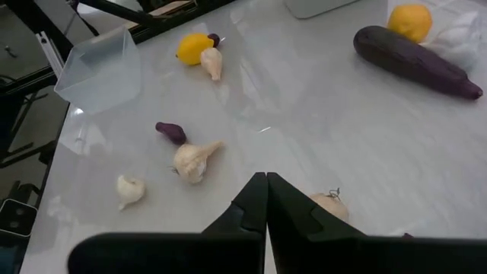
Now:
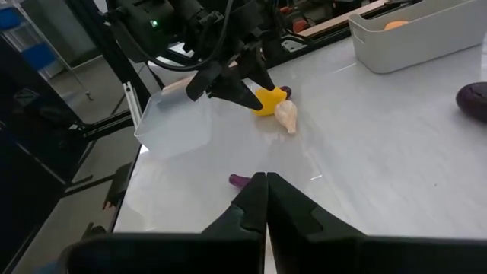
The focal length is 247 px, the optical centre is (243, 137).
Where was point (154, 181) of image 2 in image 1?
[84, 136]
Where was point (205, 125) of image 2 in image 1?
[131, 76]
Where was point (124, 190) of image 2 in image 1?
[53, 148]
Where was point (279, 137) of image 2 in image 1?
[206, 84]
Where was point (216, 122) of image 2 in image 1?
[147, 73]
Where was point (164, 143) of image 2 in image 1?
[90, 97]
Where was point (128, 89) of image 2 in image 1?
[43, 40]
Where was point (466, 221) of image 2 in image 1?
[342, 142]
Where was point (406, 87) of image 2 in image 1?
[321, 31]
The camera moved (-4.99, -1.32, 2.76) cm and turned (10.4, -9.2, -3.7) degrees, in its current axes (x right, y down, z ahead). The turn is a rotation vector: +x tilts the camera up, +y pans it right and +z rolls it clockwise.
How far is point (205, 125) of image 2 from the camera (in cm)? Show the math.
In image 1: (131, 76)
Lens distortion: small
With the camera's turn undone = (131, 76) rotated by (-10.4, 9.2, 3.7) degrees = (181, 119)
Shift in x = 181 − 205 = -24 px
Pixels from centre = 181 − 243 = -62 px
Depth = (focal length × move right − pixels from centre × move ahead) ÷ shift = (247 × (-4.99) − (-62) × 2.76) ÷ (-24) = (-1232.53 − (-171.12)) ÷ (-24) = -1061.41 ÷ (-24) = 44.2 cm
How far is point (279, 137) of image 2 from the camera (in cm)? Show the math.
In image 1: (206, 84)
Lens distortion: small
With the camera's turn undone = (206, 84) rotated by (-10.4, 9.2, 3.7) degrees = (248, 129)
Shift in x = 248 − 279 = -31 px
Pixels from centre = 248 − 243 = 5 px
Depth = (focal length × move right − pixels from centre × move ahead) ÷ shift = (247 × (-4.99) − 5 × 2.76) ÷ (-31) = (-1232.53 − 13.8) ÷ (-31) = -1246.33 ÷ (-31) = 40.2 cm
